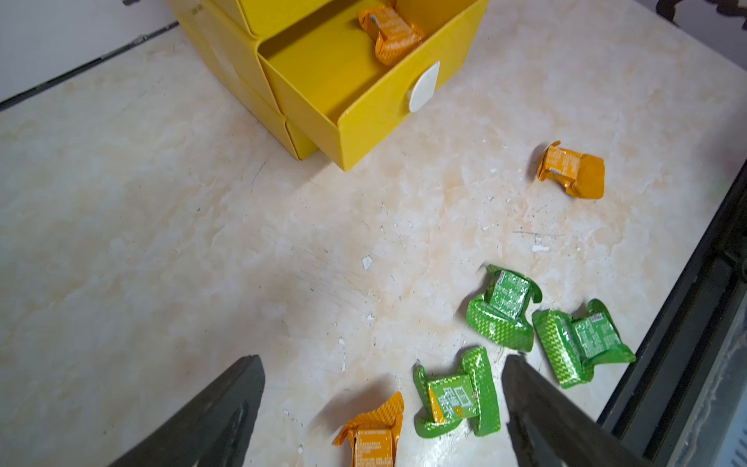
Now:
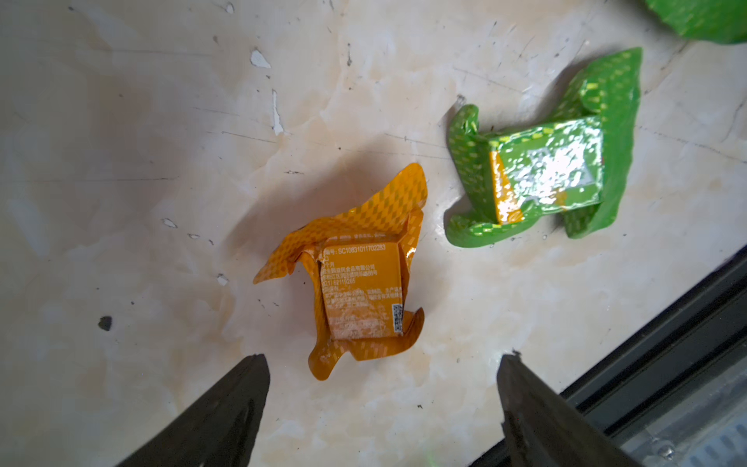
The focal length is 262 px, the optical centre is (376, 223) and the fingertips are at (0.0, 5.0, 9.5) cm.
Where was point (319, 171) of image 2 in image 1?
[357, 389]
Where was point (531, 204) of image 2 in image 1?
[448, 414]
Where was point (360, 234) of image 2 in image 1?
[374, 424]
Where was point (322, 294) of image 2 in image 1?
[354, 458]
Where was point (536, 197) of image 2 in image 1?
[450, 410]
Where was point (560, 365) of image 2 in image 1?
out of view
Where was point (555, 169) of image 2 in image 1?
[455, 397]
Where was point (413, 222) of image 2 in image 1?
[398, 419]
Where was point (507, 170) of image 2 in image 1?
[435, 397]
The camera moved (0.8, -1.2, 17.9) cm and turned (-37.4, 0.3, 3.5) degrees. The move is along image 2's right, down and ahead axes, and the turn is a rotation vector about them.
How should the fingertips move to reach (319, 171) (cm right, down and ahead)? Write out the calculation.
Match in image 1: (357, 389)
Lens distortion: small
Without the rotation = (357, 389) rotated by (37.4, -0.3, -3.5) degrees = (362, 201)
Parallax in x = 362 − 319 = 43 px
Pixels from centre = 362 − 376 = -14 px
Depth = (focal length × move right − pixels from centre × move ahead) / parallax = (262 × 0.8 − (-14) × 17.9) / 43 = (209.6 − (-250.6)) / 43 = 460.2 / 43 = 10.7 cm
Right of the camera = (x − centre x) × depth / focal length = (319 − 376) × 10.7 / 262 = -2.3 cm
Down from the camera = (y − centre y) × depth / focal length = (171 − 223) × 10.7 / 262 = -2.1 cm
From the fingertips = (right, down, depth) − fingertips = (-2.3, -2.1, 10.7) − (0.0, 5.0, 9.5) = (-2.3, -7.1, 1.2) cm
Between the fingers? no
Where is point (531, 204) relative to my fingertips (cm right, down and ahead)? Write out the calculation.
Match in image 1: (448, 414)
Lens distortion: small
Without the rotation = (448, 414) rotated by (37.4, -0.3, -3.5) degrees = (438, 213)
Parallax in x = 438 − 531 = -93 px
Pixels from centre = 438 − 376 = 62 px
Depth = (focal length × move right − pixels from centre × move ahead) / parallax = (262 × 0.8 − 62 × 17.9) / (-93) = (209.6 − 1109.8) / (-93) = -900.2 / (-93) = 9.7 cm
Right of the camera = (x − centre x) × depth / focal length = (531 − 376) × 9.7 / 262 = 5.7 cm
Down from the camera = (y − centre y) × depth / focal length = (204 − 223) × 9.7 / 262 = -0.7 cm
From the fingertips = (right, down, depth) − fingertips = (5.7, -0.7, 9.7) − (0.0, 5.0, 9.5) = (5.7, -5.7, 0.2) cm
Between the fingers? no
